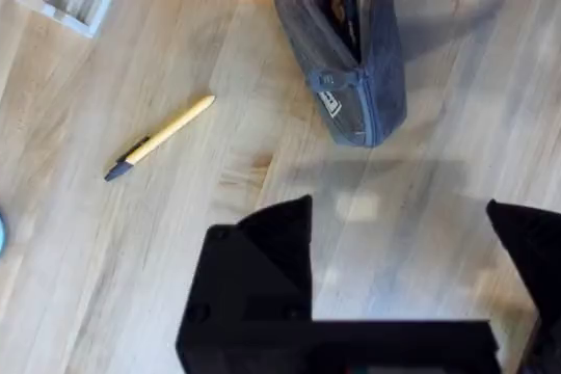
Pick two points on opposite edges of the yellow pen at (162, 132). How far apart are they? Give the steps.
Physical span ≈ 14.5 cm
Opposite edges: (105, 178), (210, 95)
Apparent span = √((210 − 105)² + (178 − 95)²) = 134 px
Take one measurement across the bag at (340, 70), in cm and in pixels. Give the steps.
Physical span ≈ 8.4 cm
Opposite edges: (306, 76), (402, 61)
Apparent span = √((402 − 306)² + (76 − 61)²) = 97 px
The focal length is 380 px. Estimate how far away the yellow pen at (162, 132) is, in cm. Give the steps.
Distance from the camera = focal length × physical span ÷ apparent span = 380 × 14.5 ÷ 134 = 41.1 cm
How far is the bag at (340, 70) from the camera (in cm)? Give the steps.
Distance from the camera = focal length × physical span ÷ apparent span = 380 × 8.4 ÷ 97 = 32.9 cm
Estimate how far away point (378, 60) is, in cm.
30.1
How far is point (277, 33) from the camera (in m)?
0.39
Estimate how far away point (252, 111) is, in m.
0.39
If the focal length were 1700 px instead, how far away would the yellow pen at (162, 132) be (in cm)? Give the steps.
Distance from the camera = focal length × physical span ÷ apparent span = 1700 × 14.5 ÷ 134 = 184.0 cm
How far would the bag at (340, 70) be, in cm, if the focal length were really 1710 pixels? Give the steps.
Distance from the camera = focal length × physical span ÷ apparent span = 1710 × 8.4 ÷ 97 = 148.1 cm
